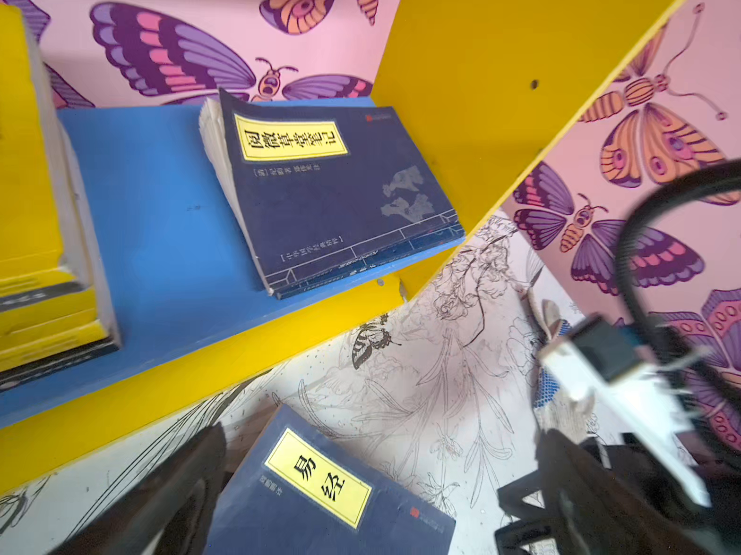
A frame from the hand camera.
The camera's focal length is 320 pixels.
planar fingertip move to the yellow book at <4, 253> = left by 14.1 cm, up by 3.7 cm
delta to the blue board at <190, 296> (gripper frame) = left by 11.8 cm, down by 2.1 cm, forward by 11.4 cm
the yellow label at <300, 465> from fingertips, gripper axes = left by 6.5 cm, down by 18.0 cm, forward by 11.3 cm
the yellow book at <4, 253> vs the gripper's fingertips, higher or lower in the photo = higher
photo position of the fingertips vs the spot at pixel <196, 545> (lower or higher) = higher
